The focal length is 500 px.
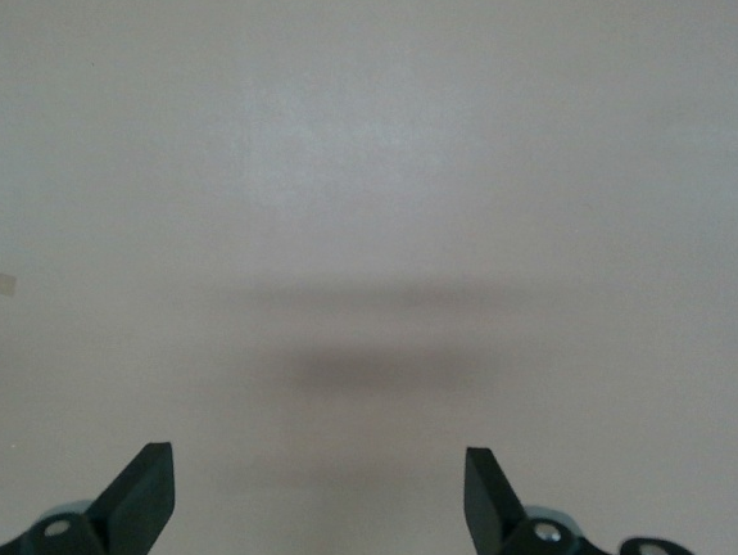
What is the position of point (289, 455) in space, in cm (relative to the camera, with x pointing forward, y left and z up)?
(58.2, 9.4, -20.9)

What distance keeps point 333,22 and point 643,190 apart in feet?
1.243

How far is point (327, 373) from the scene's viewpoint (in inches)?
22.33

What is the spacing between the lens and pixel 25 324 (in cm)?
55.1

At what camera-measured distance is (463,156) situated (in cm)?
53.5

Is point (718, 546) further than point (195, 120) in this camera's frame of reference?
Yes

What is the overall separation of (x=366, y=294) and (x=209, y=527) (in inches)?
13.53

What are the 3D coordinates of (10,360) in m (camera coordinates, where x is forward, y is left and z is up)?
(0.558, 0.413, -0.096)

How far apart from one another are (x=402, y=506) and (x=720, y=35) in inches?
24.61

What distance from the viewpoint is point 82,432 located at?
57.2cm

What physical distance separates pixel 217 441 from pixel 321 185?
32.0cm

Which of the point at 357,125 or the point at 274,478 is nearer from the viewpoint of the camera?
the point at 357,125

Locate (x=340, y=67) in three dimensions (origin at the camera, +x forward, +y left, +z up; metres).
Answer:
(0.518, 0.030, 0.220)

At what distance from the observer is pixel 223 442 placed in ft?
1.896

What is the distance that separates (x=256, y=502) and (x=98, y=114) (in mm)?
476

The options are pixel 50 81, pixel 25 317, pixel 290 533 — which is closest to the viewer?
pixel 50 81

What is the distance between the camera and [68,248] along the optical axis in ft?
1.772

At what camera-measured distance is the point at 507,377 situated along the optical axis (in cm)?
57.3

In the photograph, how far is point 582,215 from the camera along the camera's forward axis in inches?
21.57

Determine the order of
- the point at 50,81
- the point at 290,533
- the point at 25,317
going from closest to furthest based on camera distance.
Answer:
1. the point at 50,81
2. the point at 25,317
3. the point at 290,533

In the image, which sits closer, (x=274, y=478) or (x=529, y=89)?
(x=529, y=89)

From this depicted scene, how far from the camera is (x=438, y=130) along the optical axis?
53.1 centimetres

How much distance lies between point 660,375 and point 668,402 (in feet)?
0.115
